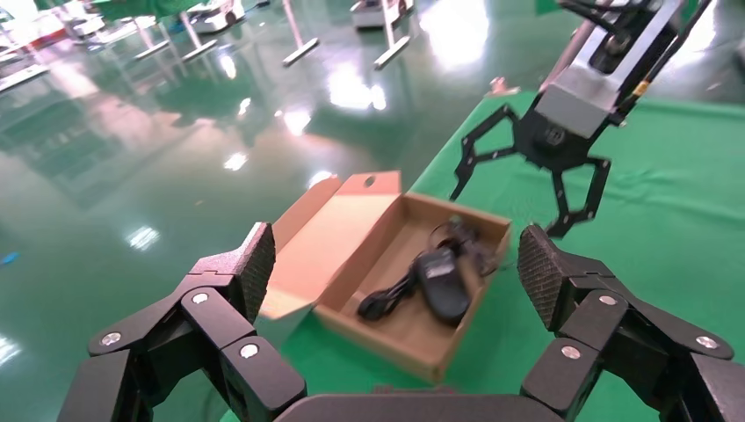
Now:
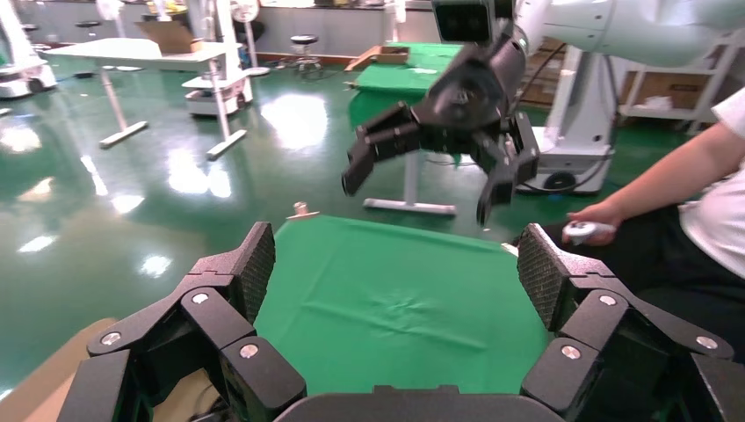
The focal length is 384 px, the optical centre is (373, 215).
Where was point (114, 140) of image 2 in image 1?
[293, 58]
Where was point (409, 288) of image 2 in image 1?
[642, 159]
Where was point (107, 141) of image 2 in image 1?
[287, 60]
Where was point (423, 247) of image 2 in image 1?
[656, 117]
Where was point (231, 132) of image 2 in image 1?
[395, 40]
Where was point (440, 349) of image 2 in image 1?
[692, 221]
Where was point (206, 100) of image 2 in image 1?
[371, 10]
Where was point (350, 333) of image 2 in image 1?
[570, 199]
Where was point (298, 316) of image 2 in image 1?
[509, 182]
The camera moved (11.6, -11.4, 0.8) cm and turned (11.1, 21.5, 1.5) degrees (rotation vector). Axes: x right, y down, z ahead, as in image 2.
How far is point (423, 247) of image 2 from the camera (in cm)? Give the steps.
Same point in image 1: (656, 117)
Lens distortion: small
With the camera's turn undone = (656, 117) rotated by (-11.1, -21.5, -1.5) degrees = (469, 199)
Parallax in y = 199 − 247 = -48 px
Pixels from centre = 199 − 215 = -16 px
Depth = (focal length × move down − pixels from centre × move ahead) / parallax = (384 × (-11.4) − (-16) × 0.8) / (-48) = (-4377.6 − (-12.8)) / (-48) = -4364.8 / (-48) = 90.9 cm
